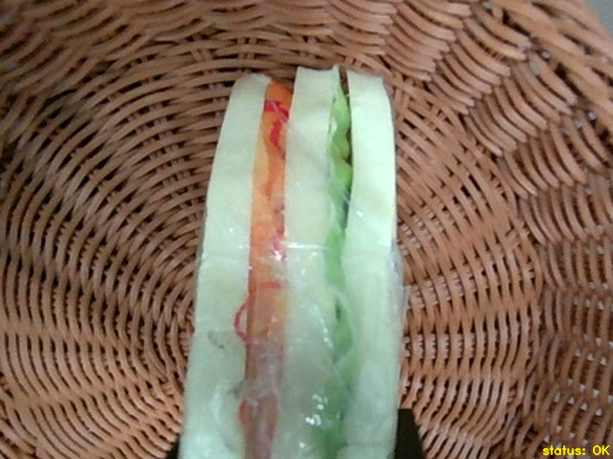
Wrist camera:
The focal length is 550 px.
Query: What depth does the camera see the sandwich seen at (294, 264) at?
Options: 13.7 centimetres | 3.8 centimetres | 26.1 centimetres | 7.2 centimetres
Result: 13.7 centimetres
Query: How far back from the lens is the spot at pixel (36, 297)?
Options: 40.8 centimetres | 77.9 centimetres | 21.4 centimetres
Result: 21.4 centimetres
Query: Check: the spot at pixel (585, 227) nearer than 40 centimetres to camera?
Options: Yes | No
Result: Yes
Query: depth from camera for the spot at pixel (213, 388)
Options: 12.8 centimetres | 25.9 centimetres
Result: 12.8 centimetres
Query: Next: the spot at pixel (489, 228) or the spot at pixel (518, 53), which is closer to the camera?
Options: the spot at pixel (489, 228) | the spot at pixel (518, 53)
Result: the spot at pixel (518, 53)
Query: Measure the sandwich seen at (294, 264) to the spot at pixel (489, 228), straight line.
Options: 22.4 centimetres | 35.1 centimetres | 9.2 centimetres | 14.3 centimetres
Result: 9.2 centimetres
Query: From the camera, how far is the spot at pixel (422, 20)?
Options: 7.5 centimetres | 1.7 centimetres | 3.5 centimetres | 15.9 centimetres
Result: 15.9 centimetres
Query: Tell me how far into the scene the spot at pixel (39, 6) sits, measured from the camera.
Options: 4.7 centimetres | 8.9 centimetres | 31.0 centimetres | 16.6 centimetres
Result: 16.6 centimetres
